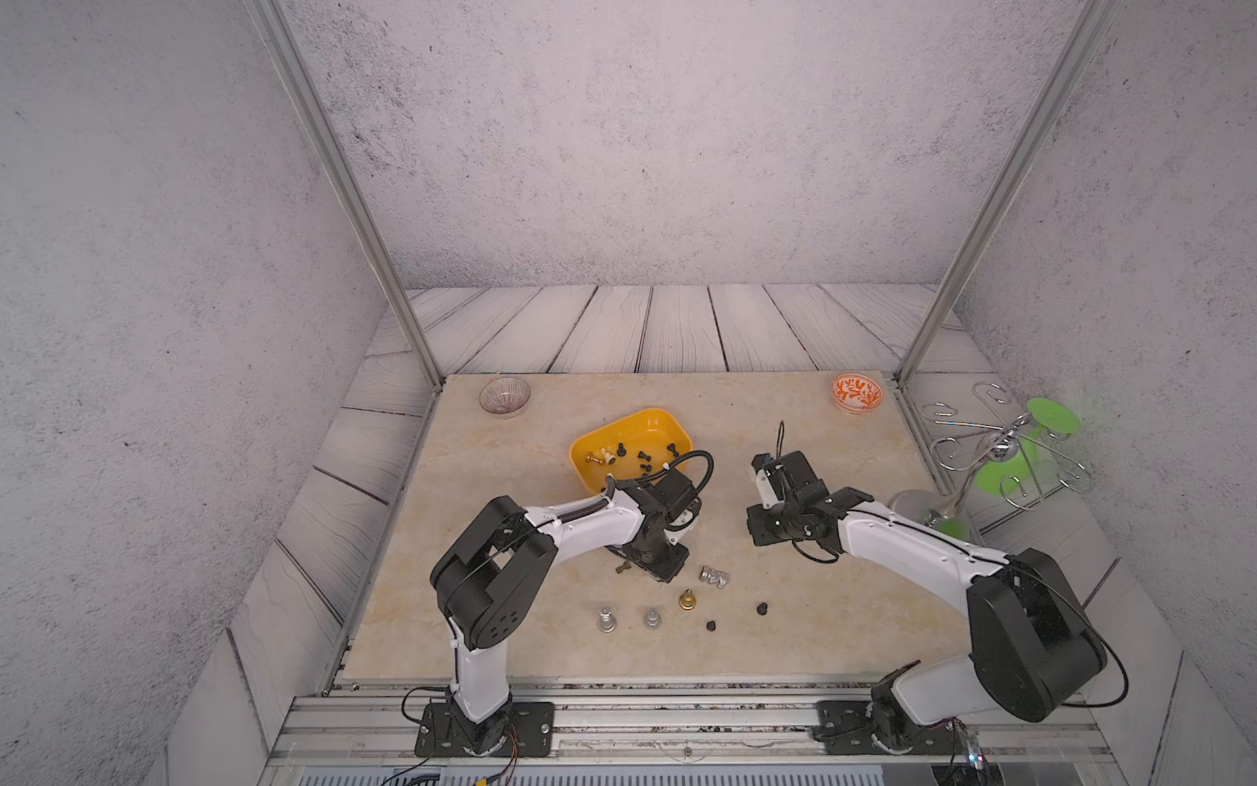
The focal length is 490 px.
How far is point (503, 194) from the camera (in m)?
0.930
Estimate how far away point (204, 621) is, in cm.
61.3
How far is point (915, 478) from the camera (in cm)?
105.5
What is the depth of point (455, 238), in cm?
99.1
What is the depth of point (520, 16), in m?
0.728
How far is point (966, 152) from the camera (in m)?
0.871
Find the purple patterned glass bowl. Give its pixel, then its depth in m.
(504, 395), 1.167 m
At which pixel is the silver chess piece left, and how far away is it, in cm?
(606, 624), 83.7 cm
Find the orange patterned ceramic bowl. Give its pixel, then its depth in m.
(857, 394), 1.166 m
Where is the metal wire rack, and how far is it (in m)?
(996, 437), 0.754 m
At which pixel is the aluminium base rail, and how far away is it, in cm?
(696, 720), 75.9 cm
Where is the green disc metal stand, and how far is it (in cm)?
(1011, 451), 74.6 cm
